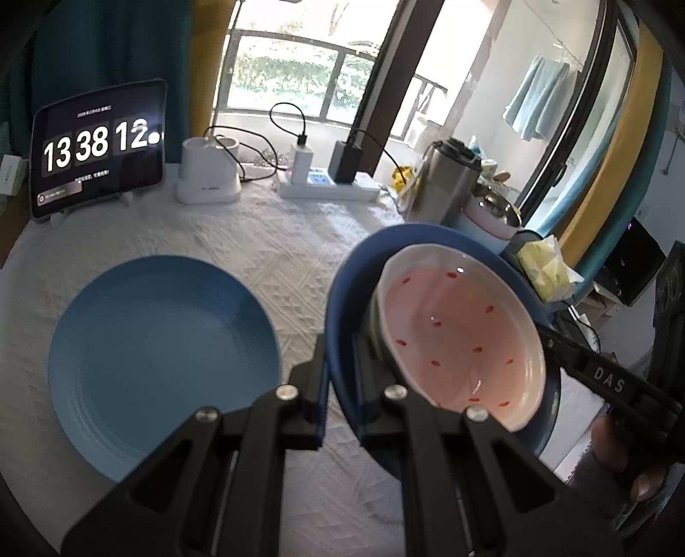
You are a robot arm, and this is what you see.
[request] Is the spot at [253, 64] more in the foreground than the spot at [383, 253]?
1. Yes
2. No
[reply] 2
[request] Given 200 millimeters, is the spot at [425, 358] nearer the camera than that?
1. Yes
2. No
[reply] 1
[request] Which object, the spot at [476, 297] or the spot at [473, 226], has more distance to the camera?
1. the spot at [473, 226]
2. the spot at [476, 297]
[reply] 1
[request] please estimate depth for the spot at [417, 347]
1. 109 millimeters
2. 259 millimeters
3. 168 millimeters
[reply] 3
[request] What's the distance to the spot at [115, 275] from the camera position?
1. 172 millimeters
2. 109 millimeters
[reply] 1
[request] What's the spatial distance between the spot at [417, 347] and the spot at [473, 226]?
1. 307 millimeters
2. 1136 millimeters
3. 2185 millimeters
4. 591 millimeters
[reply] 1
[request] The spot at [253, 64] to the spot at [476, 297], how far?
1. 7708 millimeters
2. 3142 millimeters
3. 4921 millimeters
4. 2006 millimeters
[reply] 4
